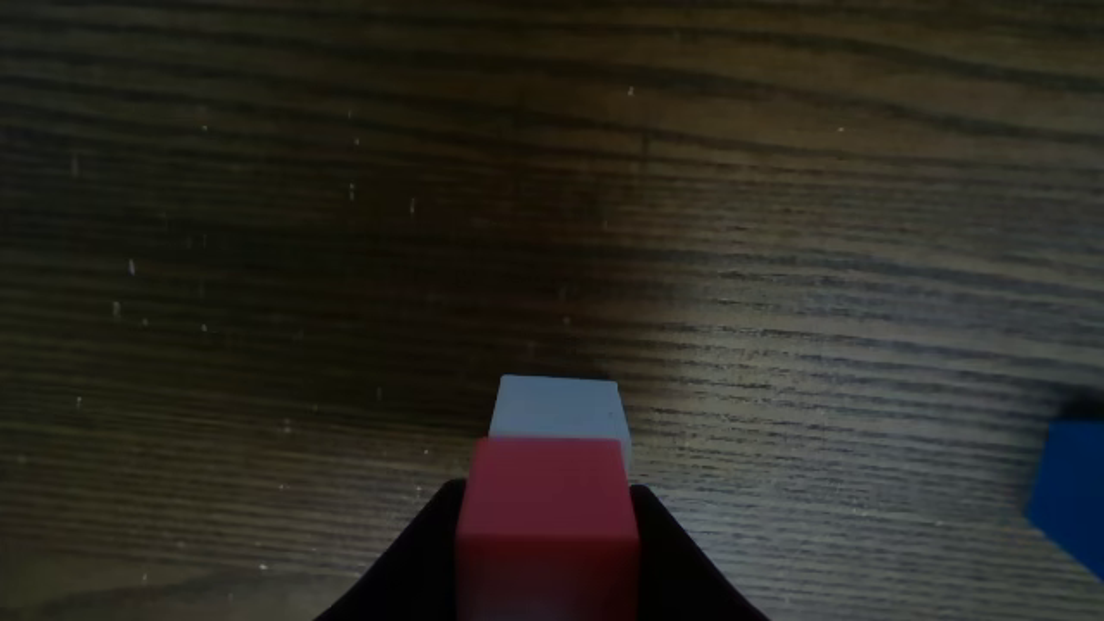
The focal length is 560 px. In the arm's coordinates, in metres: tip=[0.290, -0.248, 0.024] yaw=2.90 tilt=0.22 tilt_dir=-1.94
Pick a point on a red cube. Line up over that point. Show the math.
Red cube: pixel (545, 528)
Spot straight below the gripper: (541, 518)
Error right in the picture ~ 0.001 m
Error up in the picture ~ 0.011 m
Picture right, in the arm's axes = (cos(yaw), sin(yaw)) = (cos(2.90), sin(2.90)) = (-0.971, 0.239)
Picture up, in the arm's axes = (-sin(yaw), cos(yaw)) = (-0.239, -0.971)
Move = error right * picture right + error up * picture up = 0.001 * (-0.971, 0.239) + 0.011 * (-0.239, -0.971) = (-0.004, -0.010) m
Target = tip + move = (0.290, -0.248) + (-0.004, -0.010) = (0.286, -0.258) m
Length of the move = sqrt((-0.004)**2 + (-0.010)**2) = 0.011 m
Lined up before moving (within 0.02 m)? 0.011 < 0.02, so yes
